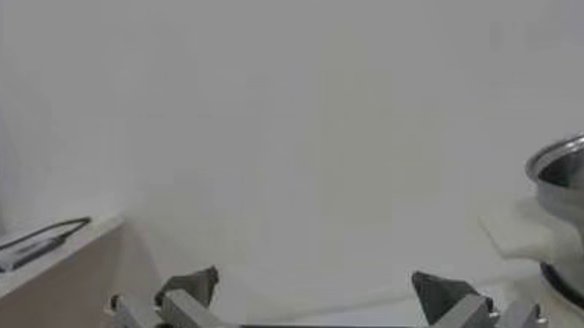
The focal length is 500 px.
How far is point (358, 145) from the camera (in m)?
0.677
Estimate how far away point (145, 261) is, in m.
0.744
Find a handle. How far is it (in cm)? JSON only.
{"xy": [530, 236], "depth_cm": 30.0}
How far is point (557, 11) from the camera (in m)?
0.622
